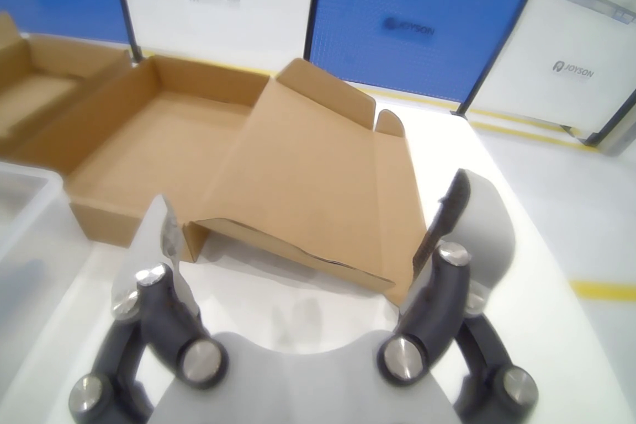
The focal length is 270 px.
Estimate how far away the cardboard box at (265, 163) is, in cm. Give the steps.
Physical size: about 48.7 cm
Edges: (55, 119), (418, 196)
Size in pixels = sqrt((418 - 55)^2 + (196 - 119)^2) = 371 px
Distance = focal length * physical size / size in pixels = 270 * 48.7 / 371 = 35.4 cm
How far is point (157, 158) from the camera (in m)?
0.371
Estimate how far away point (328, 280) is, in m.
0.285
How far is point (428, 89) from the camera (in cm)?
245.0
